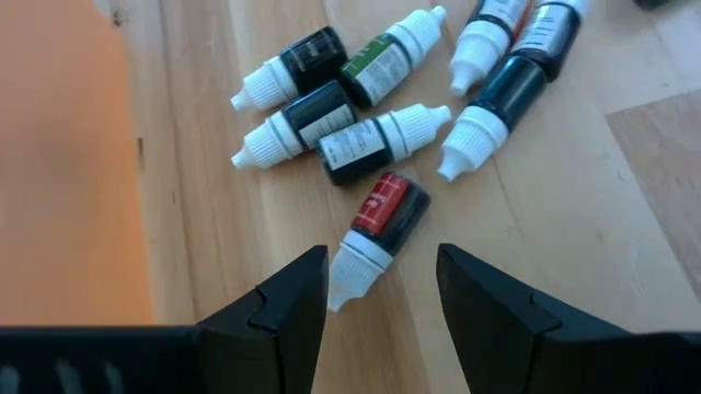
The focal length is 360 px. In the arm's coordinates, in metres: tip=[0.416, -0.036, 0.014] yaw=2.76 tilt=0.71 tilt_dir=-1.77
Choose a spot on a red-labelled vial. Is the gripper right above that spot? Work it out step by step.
Red-labelled vial: at (377, 217)
Spot straight below the gripper: (385, 262)
Gap right in the image: about -0.002 m
Gap up in the image: about 0.014 m
Image right, in the arm's axes = (cos(yaw), sin(yaw)) = (cos(2.76), sin(2.76)) = (-0.928, 0.372)
Image up, in the arm's axes = (-sin(yaw), cos(yaw)) = (-0.372, -0.928)
Move = gap right * image right + gap up * image up = -0.002 * (-0.928, 0.372) + 0.014 * (-0.372, -0.928) = (-0.003, -0.014) m
New position = tip + move = (0.416, -0.036) + (-0.003, -0.014) = (0.413, -0.050) m
Length of the move = sqrt((-0.003)^2 + (-0.014)^2) = 0.014 m
Lined up (within 0.02 m)? 0.014 < 0.02, so yes
